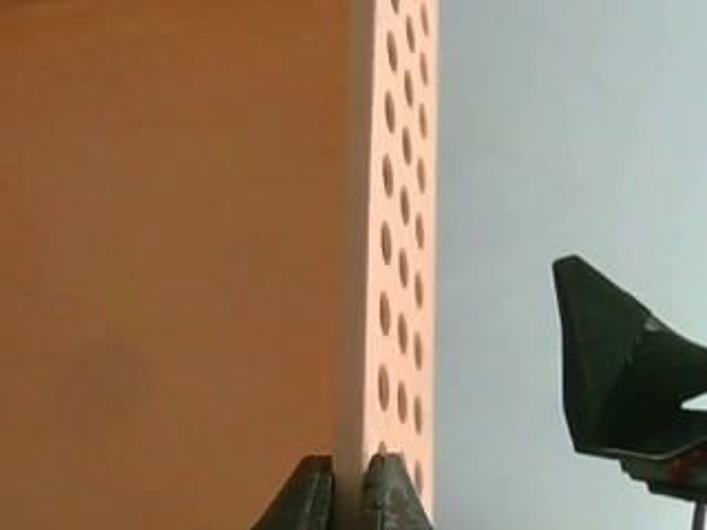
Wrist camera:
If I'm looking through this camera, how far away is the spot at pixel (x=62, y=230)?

The camera is 25.3 cm from the spot at pixel (x=62, y=230).

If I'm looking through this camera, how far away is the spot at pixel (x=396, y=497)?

The camera is 11.4 cm from the spot at pixel (x=396, y=497).

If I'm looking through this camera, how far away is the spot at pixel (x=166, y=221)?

The camera is 24.4 cm from the spot at pixel (x=166, y=221).

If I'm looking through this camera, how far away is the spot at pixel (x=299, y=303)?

The camera is 22.6 cm from the spot at pixel (x=299, y=303).

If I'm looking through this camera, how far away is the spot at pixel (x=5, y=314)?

The camera is 24.9 cm from the spot at pixel (x=5, y=314).

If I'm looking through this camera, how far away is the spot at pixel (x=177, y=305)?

The camera is 23.4 cm from the spot at pixel (x=177, y=305).

